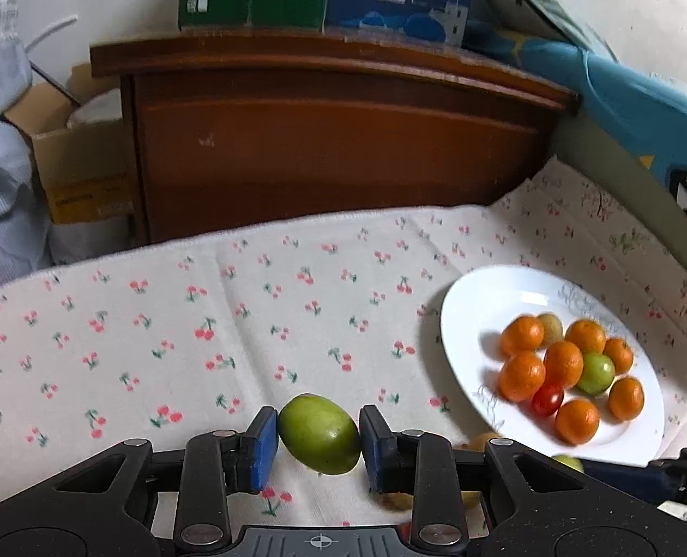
Query: Does pixel 663,297 fall at a range of less than 8.8 inches from the camera?
Result: no
Query: Is pixel 527,438 more remote from the camera than pixel 464,195?
Result: no
Query: So how far away from us is pixel 255,342 in this picture?
Result: around 9.8 inches
